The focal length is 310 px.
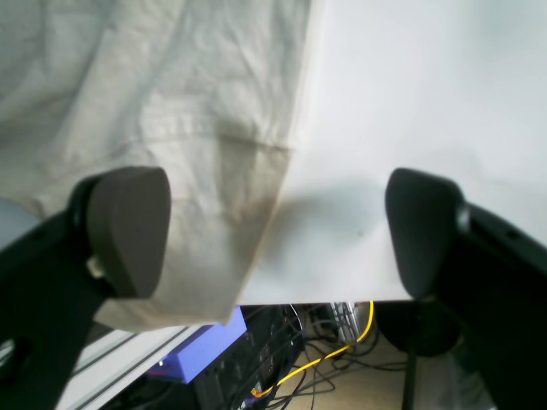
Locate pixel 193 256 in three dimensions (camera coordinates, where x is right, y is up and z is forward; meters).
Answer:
(-0.040, -0.026, 0.157)

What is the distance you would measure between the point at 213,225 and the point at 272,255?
32 mm

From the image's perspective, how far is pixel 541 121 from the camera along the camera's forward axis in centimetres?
9.6

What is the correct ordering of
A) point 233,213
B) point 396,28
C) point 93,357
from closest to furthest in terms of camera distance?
point 396,28, point 233,213, point 93,357

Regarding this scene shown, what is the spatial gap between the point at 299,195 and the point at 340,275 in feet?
0.13

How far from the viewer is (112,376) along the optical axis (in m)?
0.32

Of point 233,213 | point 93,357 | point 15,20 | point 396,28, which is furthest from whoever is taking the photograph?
point 93,357

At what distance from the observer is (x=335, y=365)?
0.86 meters

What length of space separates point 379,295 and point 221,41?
12.8cm

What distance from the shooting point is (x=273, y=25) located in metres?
0.13

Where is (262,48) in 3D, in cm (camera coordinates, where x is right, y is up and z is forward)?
(-0.4, 6.5, 13.0)

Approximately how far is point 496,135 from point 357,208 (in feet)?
0.17

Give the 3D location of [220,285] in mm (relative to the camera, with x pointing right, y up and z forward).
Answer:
(-27, -41, 158)

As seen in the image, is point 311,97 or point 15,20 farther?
point 15,20

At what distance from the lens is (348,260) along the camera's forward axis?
5.26 inches

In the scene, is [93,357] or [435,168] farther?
[93,357]

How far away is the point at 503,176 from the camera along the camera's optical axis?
103mm

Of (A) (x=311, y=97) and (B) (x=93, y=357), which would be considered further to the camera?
(B) (x=93, y=357)

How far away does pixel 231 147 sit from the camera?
0.14 m

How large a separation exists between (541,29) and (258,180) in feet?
0.36

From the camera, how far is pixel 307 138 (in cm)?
13.1

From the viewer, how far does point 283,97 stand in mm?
130

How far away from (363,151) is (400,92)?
0.079 ft
